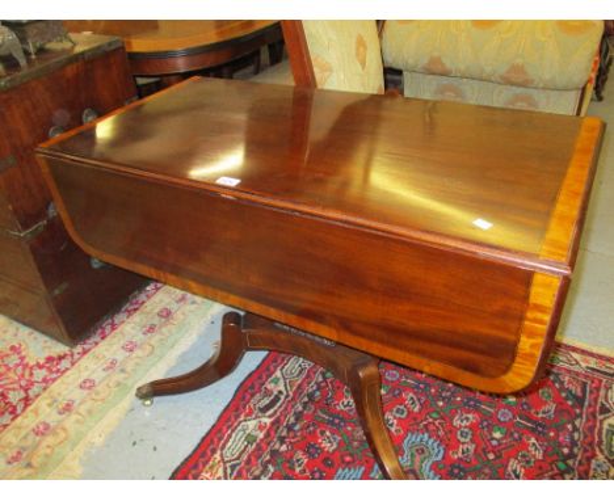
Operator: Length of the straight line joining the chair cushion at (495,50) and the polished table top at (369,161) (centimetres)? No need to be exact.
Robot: 121 cm
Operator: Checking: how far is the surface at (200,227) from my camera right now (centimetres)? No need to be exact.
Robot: 117 cm
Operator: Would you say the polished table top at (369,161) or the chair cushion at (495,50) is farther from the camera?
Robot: The chair cushion
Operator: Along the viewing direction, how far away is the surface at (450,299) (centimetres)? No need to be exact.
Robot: 101 cm
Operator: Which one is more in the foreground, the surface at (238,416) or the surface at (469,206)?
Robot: The surface at (469,206)
